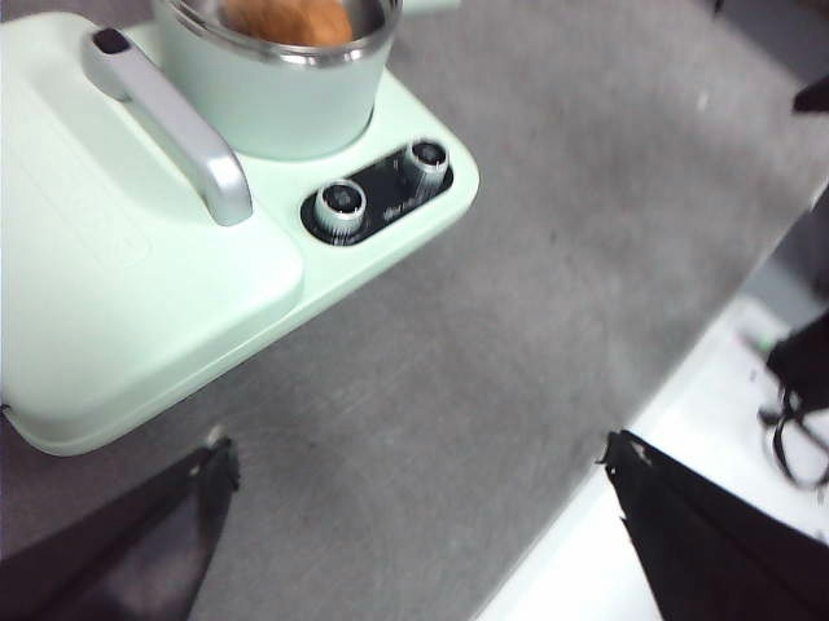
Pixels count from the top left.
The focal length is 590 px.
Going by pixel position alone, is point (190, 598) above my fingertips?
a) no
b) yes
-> a
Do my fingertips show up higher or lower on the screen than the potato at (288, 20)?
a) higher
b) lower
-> b
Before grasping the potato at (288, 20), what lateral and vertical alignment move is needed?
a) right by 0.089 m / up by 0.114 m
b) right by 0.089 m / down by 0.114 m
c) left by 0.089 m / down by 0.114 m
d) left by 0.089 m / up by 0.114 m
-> d
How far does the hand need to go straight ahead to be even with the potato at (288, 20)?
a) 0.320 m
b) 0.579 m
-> a
